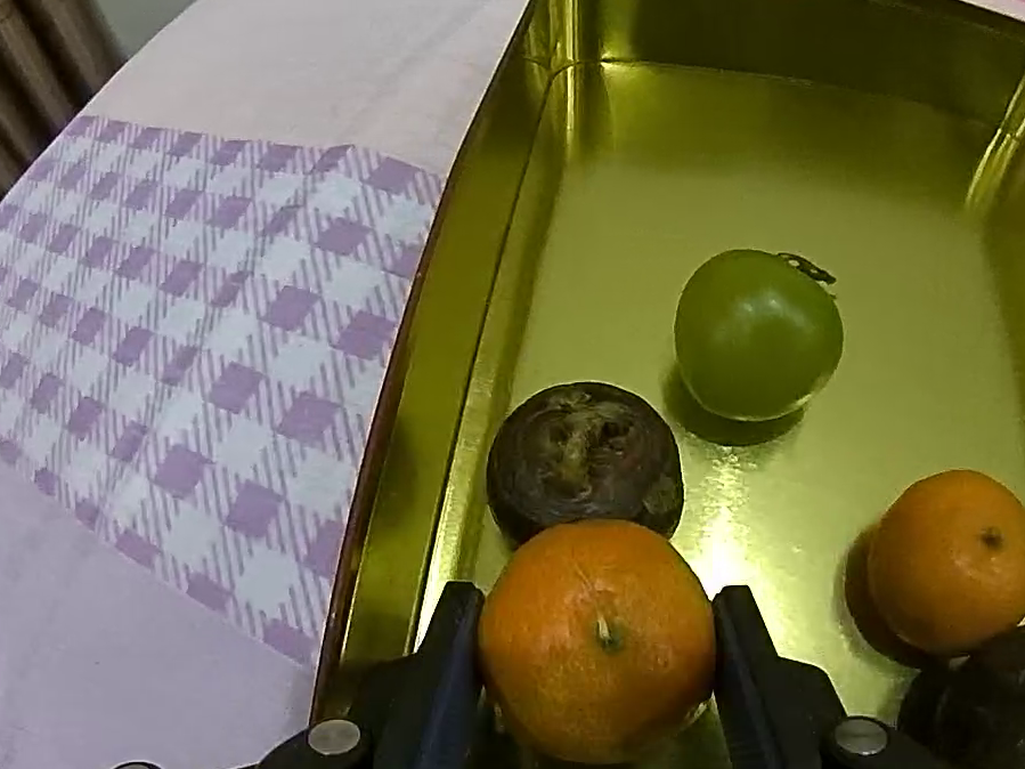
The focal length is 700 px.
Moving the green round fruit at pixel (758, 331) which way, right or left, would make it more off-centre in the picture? right
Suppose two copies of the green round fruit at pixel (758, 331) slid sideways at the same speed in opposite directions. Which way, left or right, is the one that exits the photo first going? right
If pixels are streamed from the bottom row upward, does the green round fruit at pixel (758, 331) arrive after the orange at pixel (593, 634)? yes
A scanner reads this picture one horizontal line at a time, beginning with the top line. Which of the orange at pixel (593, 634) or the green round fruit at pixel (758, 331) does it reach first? the green round fruit
